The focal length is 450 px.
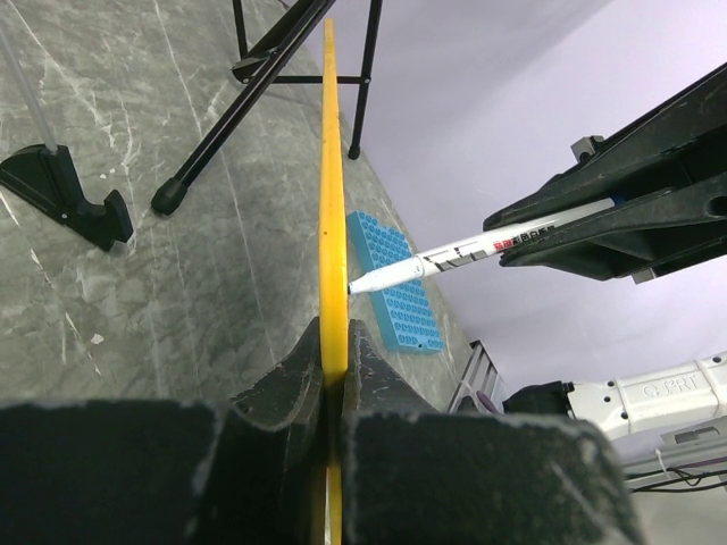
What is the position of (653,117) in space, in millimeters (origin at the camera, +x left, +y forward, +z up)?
(-114, 172, 62)

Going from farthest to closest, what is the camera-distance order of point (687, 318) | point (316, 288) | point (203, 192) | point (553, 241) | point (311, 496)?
point (687, 318) → point (316, 288) → point (203, 192) → point (553, 241) → point (311, 496)

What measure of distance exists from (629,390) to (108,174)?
52.2 cm

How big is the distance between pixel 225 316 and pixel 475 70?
0.597 meters

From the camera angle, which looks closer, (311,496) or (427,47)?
(311,496)

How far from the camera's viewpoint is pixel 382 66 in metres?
0.769

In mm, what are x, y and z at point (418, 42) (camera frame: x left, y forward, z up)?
(-95, 739, 390)

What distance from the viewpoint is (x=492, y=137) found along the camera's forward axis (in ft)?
2.400

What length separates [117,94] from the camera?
0.353 meters

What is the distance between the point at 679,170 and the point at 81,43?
1.354 feet

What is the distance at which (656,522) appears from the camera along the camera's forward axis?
81.5 cm

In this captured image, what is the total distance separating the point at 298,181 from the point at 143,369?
0.321 m

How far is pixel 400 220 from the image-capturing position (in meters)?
0.787

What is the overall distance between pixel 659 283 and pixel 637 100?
28.1cm

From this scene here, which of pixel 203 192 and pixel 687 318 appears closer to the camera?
pixel 203 192

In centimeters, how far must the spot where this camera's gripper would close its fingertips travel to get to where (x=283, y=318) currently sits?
25.8

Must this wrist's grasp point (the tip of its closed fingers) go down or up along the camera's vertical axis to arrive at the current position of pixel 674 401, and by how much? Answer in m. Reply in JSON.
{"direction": "down", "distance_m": 0.108}

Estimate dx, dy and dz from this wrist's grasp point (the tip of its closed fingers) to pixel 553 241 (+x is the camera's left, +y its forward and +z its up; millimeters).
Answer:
(-81, 23, 31)

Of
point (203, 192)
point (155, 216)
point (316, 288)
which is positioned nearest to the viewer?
point (155, 216)

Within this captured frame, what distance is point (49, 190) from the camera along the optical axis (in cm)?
25.0

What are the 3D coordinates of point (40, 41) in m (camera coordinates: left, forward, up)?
(0.230, 0.314, 0.167)

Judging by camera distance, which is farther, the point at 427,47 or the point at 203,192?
the point at 427,47

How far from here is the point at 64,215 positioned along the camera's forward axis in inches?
10.24

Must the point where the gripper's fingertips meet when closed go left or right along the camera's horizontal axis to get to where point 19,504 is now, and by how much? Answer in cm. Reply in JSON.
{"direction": "left", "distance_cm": 1.7}

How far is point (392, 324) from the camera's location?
0.531 m

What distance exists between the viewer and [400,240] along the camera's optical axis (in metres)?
0.668

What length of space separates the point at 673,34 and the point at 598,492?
80.4 centimetres
